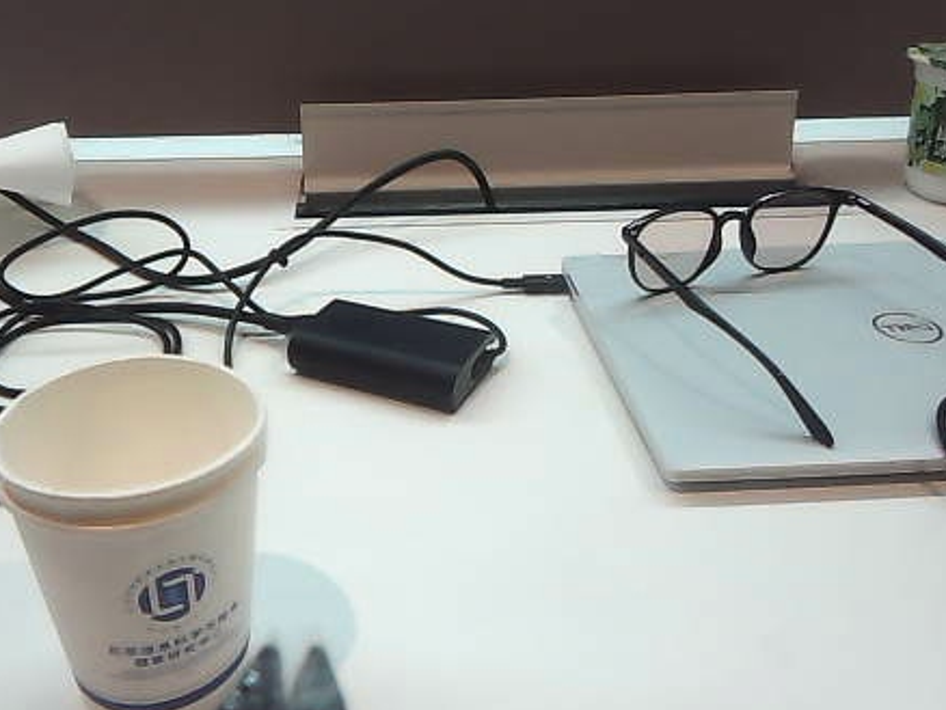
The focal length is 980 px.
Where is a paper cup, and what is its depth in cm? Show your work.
Pixel: (130, 527)
Edge pixels: (17, 530), (253, 548)
Apparent span = √((253 - 17)² + (548 - 530)²) = 237 px
Real span ≈ 6.4 cm
Depth = focal length × real span / apparent span = 980 × 6.4 / 237 = 26.5 cm
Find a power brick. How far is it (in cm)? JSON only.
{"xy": [392, 355], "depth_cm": 45.6}
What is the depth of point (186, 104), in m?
0.764
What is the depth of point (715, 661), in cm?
31.4
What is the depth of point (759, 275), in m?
0.540
